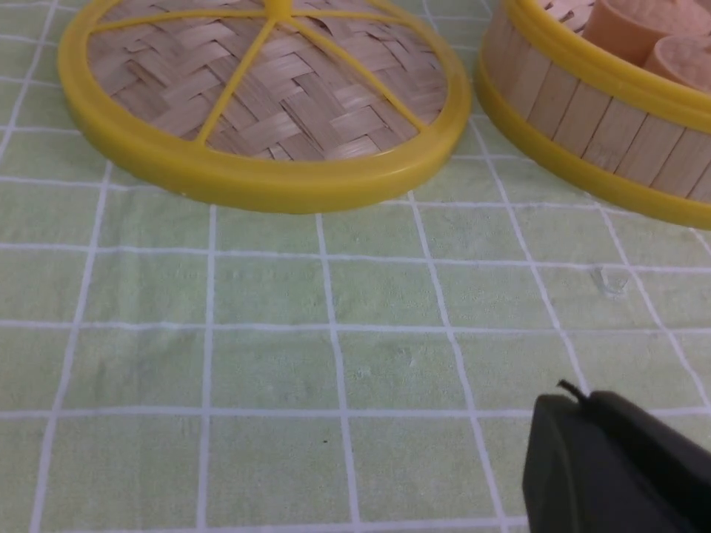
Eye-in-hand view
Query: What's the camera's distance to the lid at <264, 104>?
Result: ~32.5 cm
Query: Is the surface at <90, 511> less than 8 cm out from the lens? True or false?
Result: false
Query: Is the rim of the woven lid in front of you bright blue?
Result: No, the rim of the woven lid is yellow.
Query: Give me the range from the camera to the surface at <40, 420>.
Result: ~21.1 cm
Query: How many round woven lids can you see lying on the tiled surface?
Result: Just one.
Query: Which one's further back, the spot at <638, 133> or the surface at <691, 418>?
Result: the spot at <638, 133>
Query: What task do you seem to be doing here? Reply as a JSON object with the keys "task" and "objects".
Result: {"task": "handling a woven steamer-style basket and its lid, perhaps taking the lid off or putting it on", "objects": ["woven lid with yellow rim", "round basket with yellow bands"]}
